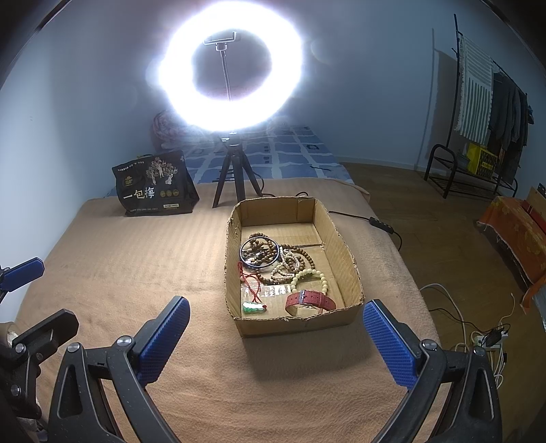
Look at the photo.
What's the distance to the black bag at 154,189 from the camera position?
Around 47.6 cm
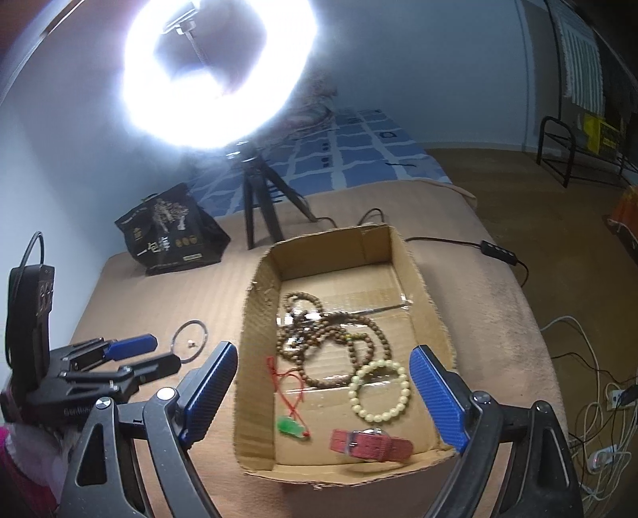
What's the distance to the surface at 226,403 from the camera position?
Around 24.0 cm
